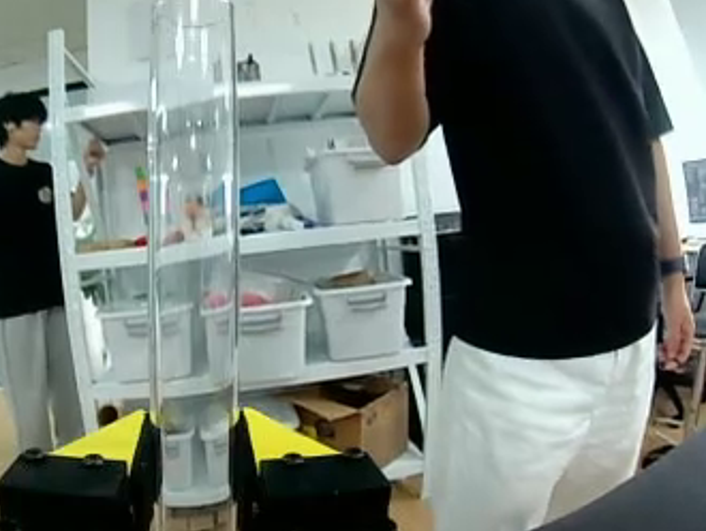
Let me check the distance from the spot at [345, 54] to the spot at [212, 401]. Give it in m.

About 1.88 m

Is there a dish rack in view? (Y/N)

N

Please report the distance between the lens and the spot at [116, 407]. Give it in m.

About 1.22 m

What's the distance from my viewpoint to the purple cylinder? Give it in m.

Can't see any purple cylinder

